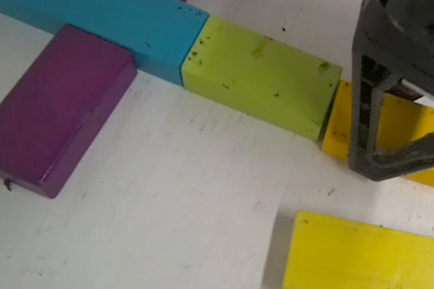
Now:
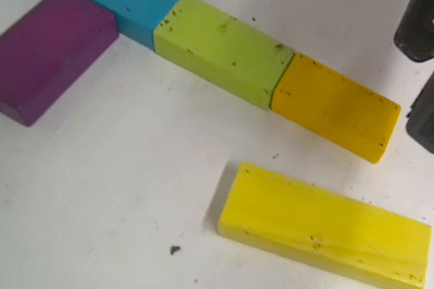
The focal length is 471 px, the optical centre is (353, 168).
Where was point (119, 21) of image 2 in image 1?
[137, 59]
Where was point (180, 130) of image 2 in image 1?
[221, 176]
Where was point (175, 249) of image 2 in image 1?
out of view
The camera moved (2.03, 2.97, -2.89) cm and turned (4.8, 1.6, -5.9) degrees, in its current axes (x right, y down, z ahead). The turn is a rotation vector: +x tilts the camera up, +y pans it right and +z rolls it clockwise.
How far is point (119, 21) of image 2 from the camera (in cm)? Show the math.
Match in image 1: (137, 59)
Lens distortion: small, but non-square pixels can throw off triangulation
Depth by eye ~ 22.3 cm
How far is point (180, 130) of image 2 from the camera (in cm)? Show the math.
Match in image 1: (221, 176)
Lens distortion: small
With the camera's turn undone = (221, 176) rotated by (-4.8, -1.6, 5.9) degrees = (204, 201)
Disparity in y = 201 - 130 = 71 px
Pixels from centre = 201 - 168 = 33 px
Depth = (focal length * move down - pixels from centre * move ahead) / disparity = (471 * 2.97 - 33 * (-2.89)) / 71 = (1398.87 - (-95.37)) / 71 = 1494.24 / 71 = 21.0 cm
